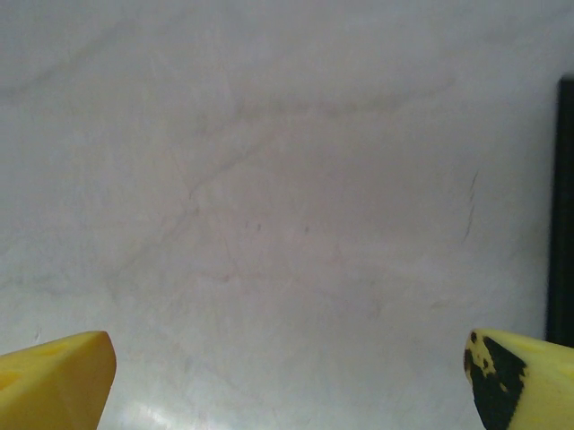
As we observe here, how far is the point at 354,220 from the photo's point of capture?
0.235 m

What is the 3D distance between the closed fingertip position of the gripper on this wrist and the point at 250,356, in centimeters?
15.3

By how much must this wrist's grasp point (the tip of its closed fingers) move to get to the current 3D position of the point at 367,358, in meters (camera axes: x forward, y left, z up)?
(0.125, -0.051, -0.054)

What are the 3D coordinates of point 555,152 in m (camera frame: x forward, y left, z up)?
(0.216, -0.169, 0.039)

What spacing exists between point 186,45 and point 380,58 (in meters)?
0.157

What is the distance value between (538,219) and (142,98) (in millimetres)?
298

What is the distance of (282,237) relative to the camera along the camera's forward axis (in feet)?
0.797

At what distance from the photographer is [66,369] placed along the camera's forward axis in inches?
2.97

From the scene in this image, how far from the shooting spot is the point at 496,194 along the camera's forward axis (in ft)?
0.719

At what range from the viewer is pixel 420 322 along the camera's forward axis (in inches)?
8.47

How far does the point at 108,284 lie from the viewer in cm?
26.4

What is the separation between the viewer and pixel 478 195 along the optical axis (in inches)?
8.72

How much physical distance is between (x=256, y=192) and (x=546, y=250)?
0.607 feet

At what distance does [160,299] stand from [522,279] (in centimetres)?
23.6

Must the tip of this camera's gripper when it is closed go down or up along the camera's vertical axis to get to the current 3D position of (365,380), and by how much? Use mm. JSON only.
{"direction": "down", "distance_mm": 66}

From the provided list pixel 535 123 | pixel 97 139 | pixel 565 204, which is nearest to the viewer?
pixel 565 204

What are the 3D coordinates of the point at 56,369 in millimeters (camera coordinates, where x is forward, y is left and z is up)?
(72, 47, -32)

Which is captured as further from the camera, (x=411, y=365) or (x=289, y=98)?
(x=289, y=98)

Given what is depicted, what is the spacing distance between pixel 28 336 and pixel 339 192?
0.262 meters

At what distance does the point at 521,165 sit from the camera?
0.219 meters

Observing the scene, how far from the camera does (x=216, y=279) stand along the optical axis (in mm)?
247

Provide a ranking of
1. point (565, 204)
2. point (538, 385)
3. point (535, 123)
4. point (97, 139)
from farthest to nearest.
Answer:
point (97, 139) → point (535, 123) → point (565, 204) → point (538, 385)

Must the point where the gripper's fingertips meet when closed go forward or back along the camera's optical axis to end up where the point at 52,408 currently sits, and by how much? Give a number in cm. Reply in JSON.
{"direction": "back", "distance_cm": 2.2}

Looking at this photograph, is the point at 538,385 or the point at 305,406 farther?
the point at 305,406

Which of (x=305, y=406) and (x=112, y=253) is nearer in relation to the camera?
(x=305, y=406)

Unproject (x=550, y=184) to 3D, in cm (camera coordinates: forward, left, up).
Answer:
(21.4, -16.4, 2.0)

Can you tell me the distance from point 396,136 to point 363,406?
17.4cm
